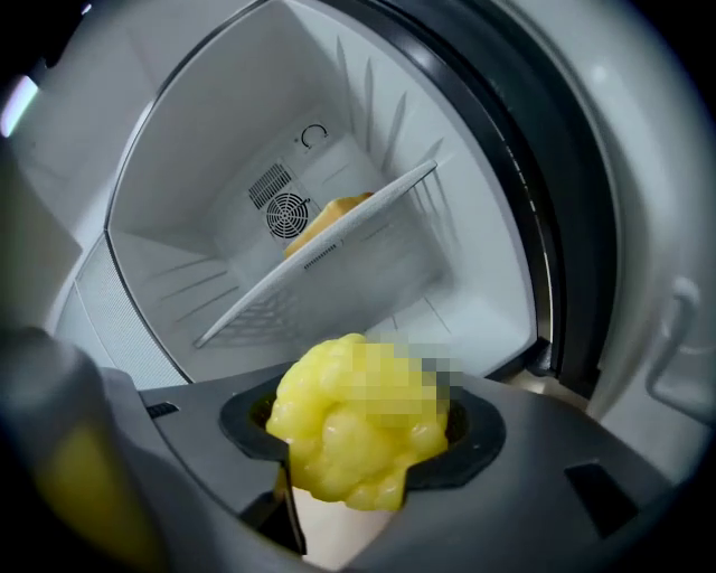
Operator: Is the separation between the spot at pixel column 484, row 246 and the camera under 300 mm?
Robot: Yes.
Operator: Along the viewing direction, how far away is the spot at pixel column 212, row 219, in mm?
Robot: About 273 mm.
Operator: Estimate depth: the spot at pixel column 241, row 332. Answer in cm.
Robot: About 25.5 cm.
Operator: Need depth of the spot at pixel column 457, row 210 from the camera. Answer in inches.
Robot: About 5.0 in.
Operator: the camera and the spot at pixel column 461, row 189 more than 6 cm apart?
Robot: Yes.
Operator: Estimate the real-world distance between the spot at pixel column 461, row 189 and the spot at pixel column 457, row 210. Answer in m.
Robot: About 0.026 m.
